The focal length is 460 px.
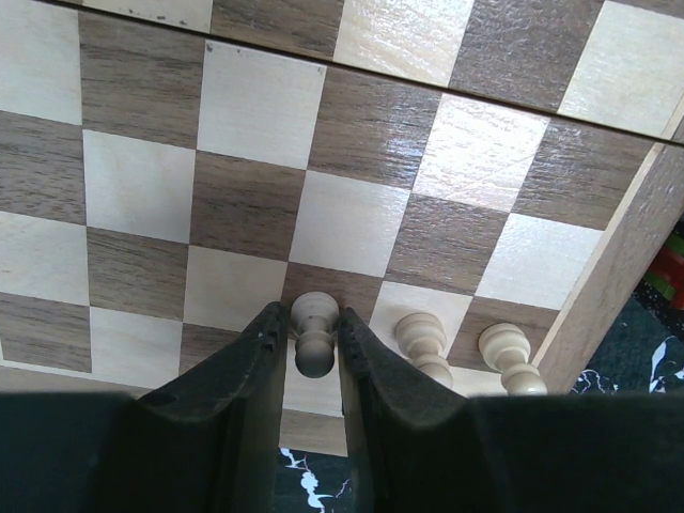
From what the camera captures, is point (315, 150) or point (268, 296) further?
point (268, 296)

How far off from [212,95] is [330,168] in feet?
0.120

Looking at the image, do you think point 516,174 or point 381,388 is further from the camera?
point 516,174

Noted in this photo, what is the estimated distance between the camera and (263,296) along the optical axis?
0.148 meters

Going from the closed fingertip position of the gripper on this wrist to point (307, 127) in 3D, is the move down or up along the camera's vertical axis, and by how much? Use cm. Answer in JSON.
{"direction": "up", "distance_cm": 5.4}

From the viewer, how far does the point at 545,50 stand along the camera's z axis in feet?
0.387

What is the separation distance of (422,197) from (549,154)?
0.119 ft

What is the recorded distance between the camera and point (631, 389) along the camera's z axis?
0.690ft

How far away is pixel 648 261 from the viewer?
0.489 feet

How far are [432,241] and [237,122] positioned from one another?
6.6 cm

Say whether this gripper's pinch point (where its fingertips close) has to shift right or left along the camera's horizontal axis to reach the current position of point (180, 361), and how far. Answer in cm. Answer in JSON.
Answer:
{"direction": "left", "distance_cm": 4.7}

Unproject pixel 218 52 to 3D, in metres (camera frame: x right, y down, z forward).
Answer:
(-0.031, -0.051, 0.114)

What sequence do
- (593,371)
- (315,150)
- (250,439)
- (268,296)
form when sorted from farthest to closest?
(593,371)
(268,296)
(315,150)
(250,439)

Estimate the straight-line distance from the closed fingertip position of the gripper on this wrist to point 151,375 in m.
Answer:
0.064

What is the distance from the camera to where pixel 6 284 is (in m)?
0.141

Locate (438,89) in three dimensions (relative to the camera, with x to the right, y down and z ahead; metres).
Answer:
(0.025, -0.043, 0.121)

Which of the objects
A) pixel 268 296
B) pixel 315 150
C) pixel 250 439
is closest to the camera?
pixel 250 439

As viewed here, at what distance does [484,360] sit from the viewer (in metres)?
0.158

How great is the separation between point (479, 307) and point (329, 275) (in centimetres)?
5.1

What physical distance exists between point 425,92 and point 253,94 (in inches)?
1.75

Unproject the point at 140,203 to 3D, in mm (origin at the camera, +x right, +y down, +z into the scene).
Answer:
(-58, -15, 131)

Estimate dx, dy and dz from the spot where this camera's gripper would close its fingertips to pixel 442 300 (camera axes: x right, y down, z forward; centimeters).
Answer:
(4.3, -0.5, 0.3)

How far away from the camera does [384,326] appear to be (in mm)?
156

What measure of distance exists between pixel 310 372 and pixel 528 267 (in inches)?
2.97

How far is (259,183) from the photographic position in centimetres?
13.0

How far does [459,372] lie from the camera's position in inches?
6.59

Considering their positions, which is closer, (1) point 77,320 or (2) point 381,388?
(2) point 381,388
